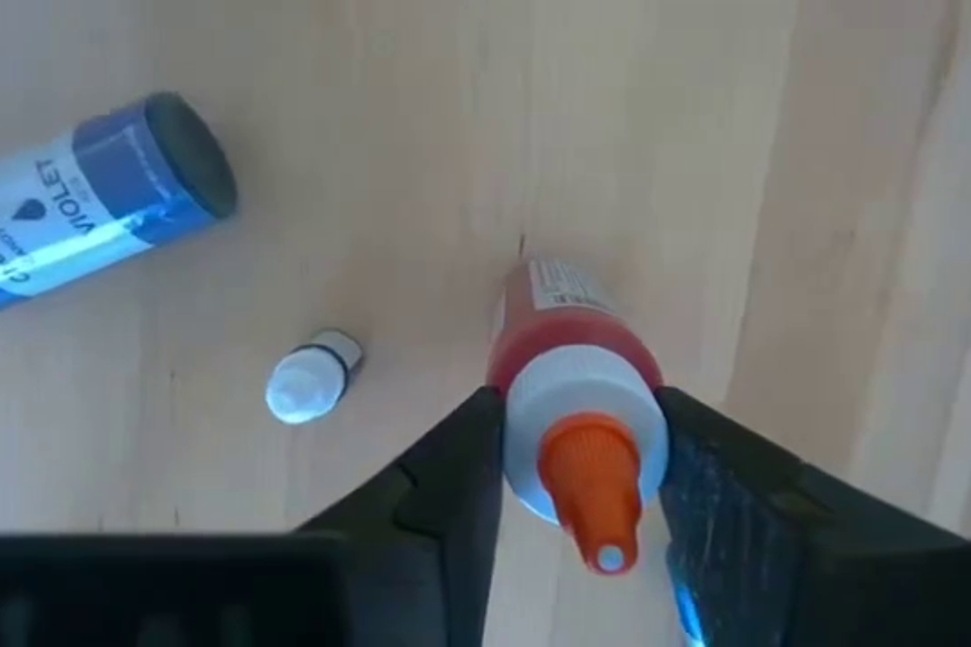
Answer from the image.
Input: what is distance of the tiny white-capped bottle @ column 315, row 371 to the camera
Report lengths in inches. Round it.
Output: 6 inches.
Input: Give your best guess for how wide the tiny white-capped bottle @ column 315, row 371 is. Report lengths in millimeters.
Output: 17 millimeters.
